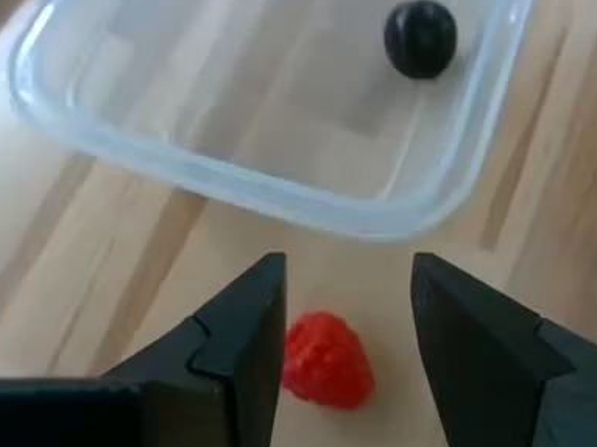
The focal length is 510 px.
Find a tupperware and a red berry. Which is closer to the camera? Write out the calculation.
Tupperware: pixel (264, 195), depth ≈ 16.5 cm
Red berry: pixel (324, 360), depth ≈ 13.0 cm
Compare the depths: 13.0 < 16.5
Closer: red berry
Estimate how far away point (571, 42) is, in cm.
18.0
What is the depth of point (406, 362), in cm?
14.2
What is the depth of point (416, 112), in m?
0.17
